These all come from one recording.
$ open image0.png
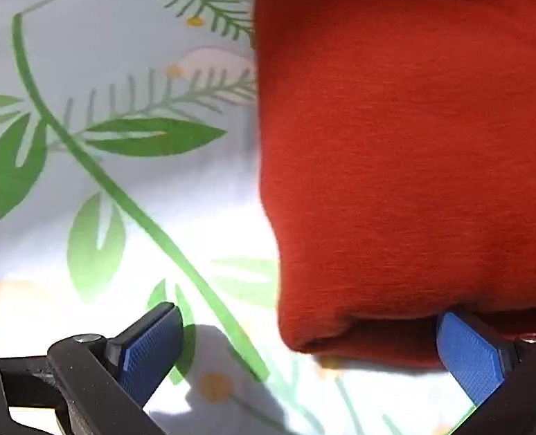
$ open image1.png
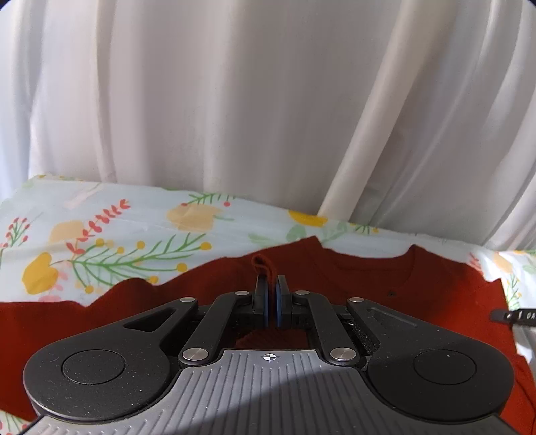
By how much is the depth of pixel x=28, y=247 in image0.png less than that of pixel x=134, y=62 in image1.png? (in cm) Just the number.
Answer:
8.0
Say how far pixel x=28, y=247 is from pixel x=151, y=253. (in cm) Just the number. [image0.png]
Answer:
4.5
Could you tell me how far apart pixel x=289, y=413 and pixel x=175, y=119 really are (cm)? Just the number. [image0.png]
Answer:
13.3
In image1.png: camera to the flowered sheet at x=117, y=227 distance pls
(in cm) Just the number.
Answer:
27.4
